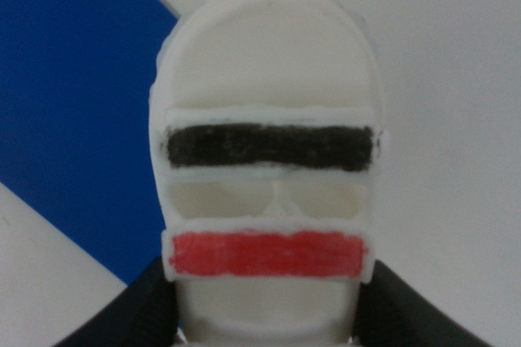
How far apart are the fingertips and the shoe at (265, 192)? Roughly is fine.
4 cm
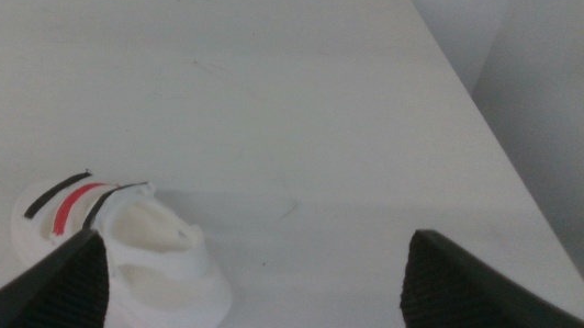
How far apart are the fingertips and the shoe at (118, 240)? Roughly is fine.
13 cm
